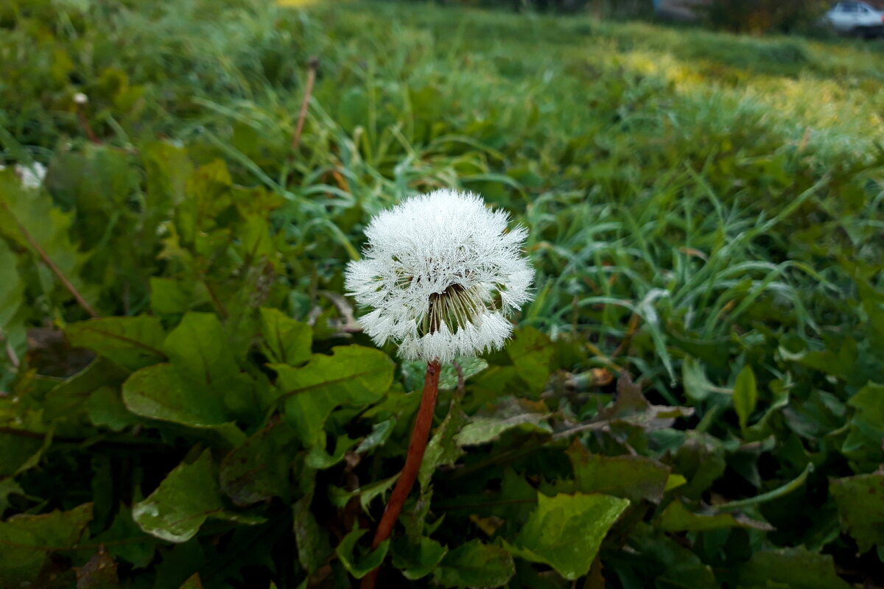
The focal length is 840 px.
Q1. distance camera the serrated leaf at (177, 401)
[centimeters] Reply in plain English.
A1. The depth is 24.9 centimetres.

Q2. Can you tell how far the broad green leaf at (331, 386) is from the camera (centimeters)? Reply in plain English.
A2. Close to 23.8 centimetres.

Q3. What's the 3D distance the broad green leaf at (331, 386) to the serrated leaf at (177, 401) (centimeters)? Reply in plain English.
A3. Approximately 4.8 centimetres.

Q4. How far are the point at (632, 464) and the white dandelion puff at (441, 277) from each other (centimeters)? Reply in plain English.
A4. Estimated: 9.8 centimetres.

